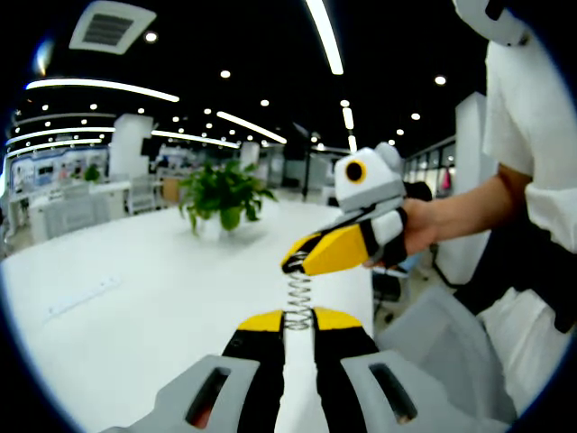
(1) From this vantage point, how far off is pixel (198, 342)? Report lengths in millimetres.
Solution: 247
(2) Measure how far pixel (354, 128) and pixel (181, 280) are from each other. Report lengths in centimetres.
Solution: 557.3
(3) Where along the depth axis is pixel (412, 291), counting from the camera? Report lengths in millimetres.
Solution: 1674
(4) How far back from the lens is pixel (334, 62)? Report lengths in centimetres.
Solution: 173.8
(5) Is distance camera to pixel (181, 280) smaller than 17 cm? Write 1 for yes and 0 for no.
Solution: 0
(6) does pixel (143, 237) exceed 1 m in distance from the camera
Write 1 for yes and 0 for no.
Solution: 0
